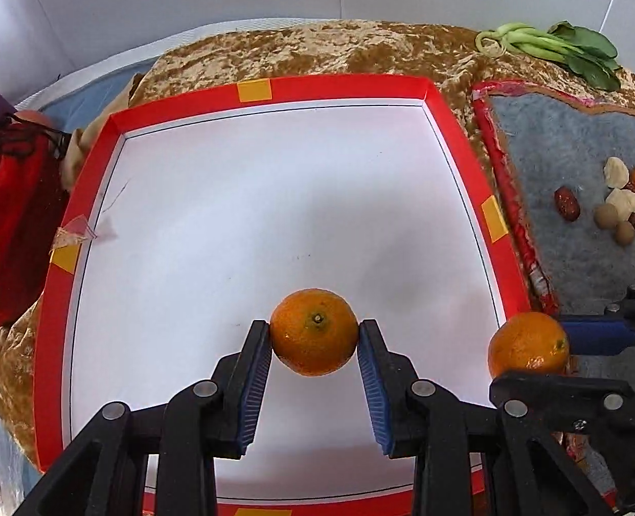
* **range to the cloth seen at (329, 49):** 25.4 centimetres
* **range to pixel (473, 158):** 17.1 centimetres
* **range to pixel (168, 302):** 16.1 centimetres
* **range to pixel (79, 289):** 16.1 centimetres
* **range to pixel (78, 414):** 13.0 centimetres
* **range to pixel (518, 404):** 6.6 centimetres
* **farther from viewpoint pixel (359, 432) vs pixel (319, 6):** Pixel (319, 6)
* **distance from pixel (168, 302) to the cloth seen at (329, 49):** 26.1 centimetres
